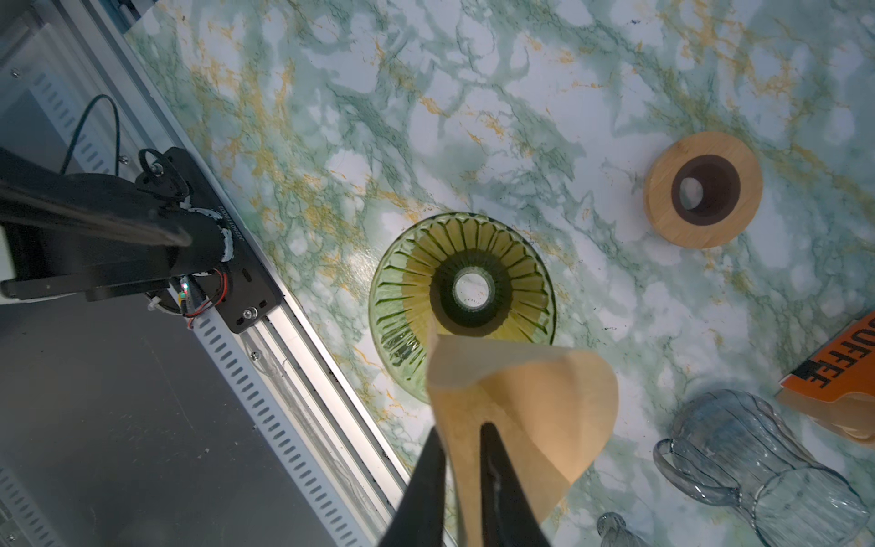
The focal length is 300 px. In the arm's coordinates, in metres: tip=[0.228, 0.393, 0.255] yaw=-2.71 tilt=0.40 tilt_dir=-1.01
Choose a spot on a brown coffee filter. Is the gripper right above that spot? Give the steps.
Brown coffee filter: at (712, 158)
Where the gripper would land: (460, 439)
Gap right in the picture ≈ 0.219 m
Gap up in the picture ≈ 0.129 m
Picture right, in the arm's axes = (cos(yaw), sin(yaw)) = (cos(-2.71), sin(-2.71)) = (-0.908, -0.418)
Picture up, in the arm's axes = (-sin(yaw), cos(yaw)) = (0.418, -0.908)
Move = gap right · picture right + gap up · picture up = 0.219 · (-0.908, -0.418) + 0.129 · (0.418, -0.908) = (-0.145, -0.209) m
Goal = tip + move = (0.228, 0.393) + (-0.145, -0.209) = (0.083, 0.184) m
Length of the move = √((-0.145)² + (-0.209)²) = 0.254 m
Lined up (within 0.02 m)? 0.254 ≥ 0.02, so no
